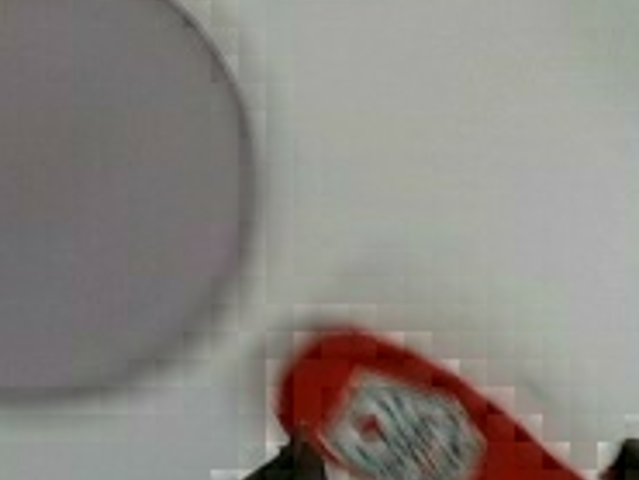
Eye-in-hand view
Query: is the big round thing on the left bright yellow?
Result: no, it's grey
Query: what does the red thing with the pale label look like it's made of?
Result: it looks like smooth plastic, though it's hard to be certain.
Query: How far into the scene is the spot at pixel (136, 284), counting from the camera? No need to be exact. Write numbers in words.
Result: fifty-three centimetres
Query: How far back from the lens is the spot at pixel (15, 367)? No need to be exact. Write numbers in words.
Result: fifty-three centimetres
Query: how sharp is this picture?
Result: it's quite blurry, with blocky compression marks.
